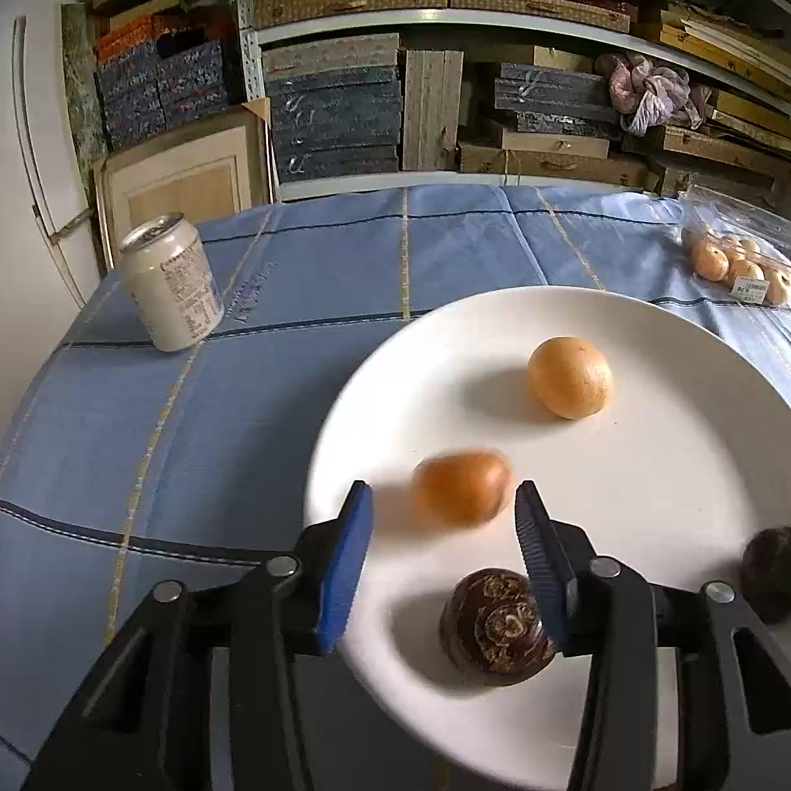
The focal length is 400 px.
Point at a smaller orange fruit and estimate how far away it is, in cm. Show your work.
Position in the image: (461, 487)
Edge pixels: (457, 452), (466, 527)
Size in pixels = √((466 - 457)² + (527 - 452)²) = 76 px
True size ≈ 2.8 cm
Depth = focal length × true size / size in pixels = 400 × 2.8 / 76 = 14.7 cm
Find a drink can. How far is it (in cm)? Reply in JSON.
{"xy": [171, 286], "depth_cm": 21.0}
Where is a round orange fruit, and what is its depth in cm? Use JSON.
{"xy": [570, 377], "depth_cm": 18.5}
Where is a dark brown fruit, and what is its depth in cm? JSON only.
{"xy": [496, 627], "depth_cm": 11.0}
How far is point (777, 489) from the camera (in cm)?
15.5
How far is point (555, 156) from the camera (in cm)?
102.0
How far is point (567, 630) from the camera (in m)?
0.066
